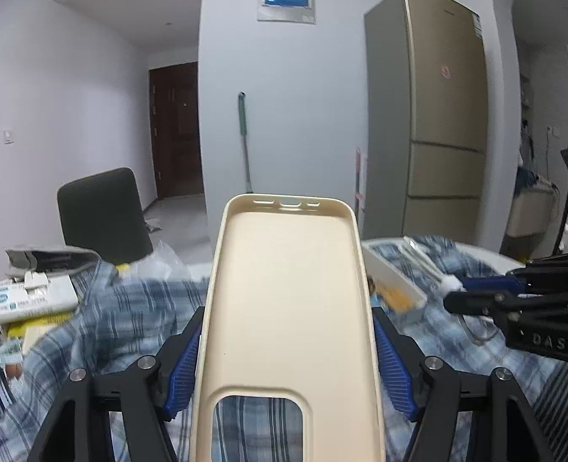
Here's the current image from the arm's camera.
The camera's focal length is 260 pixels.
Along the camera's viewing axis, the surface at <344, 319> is 0.1 m out.
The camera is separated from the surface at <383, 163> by 1.3 m.
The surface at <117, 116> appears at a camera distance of 2.4 m.
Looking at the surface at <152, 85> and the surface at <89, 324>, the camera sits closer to the surface at <89, 324>.
